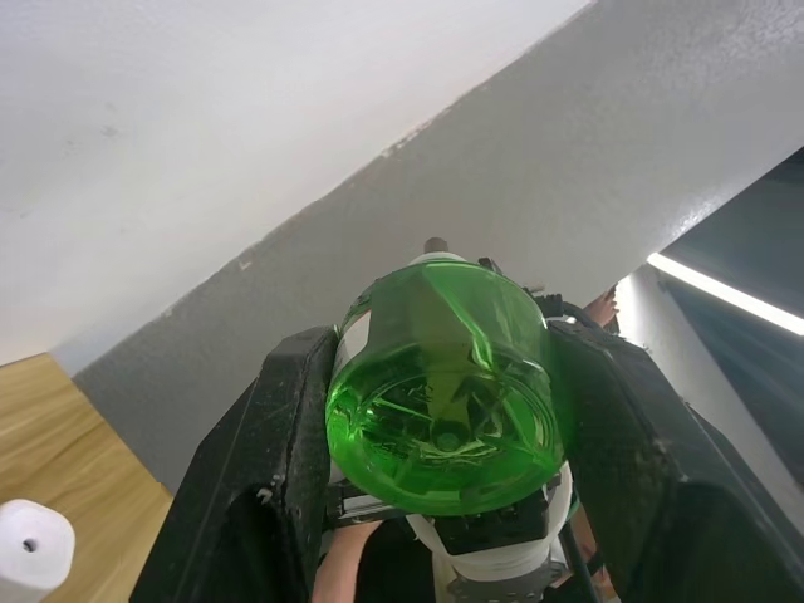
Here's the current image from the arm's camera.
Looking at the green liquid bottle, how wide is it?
Probably around 3.5 centimetres.
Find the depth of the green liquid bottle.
It's about 8.3 centimetres away.
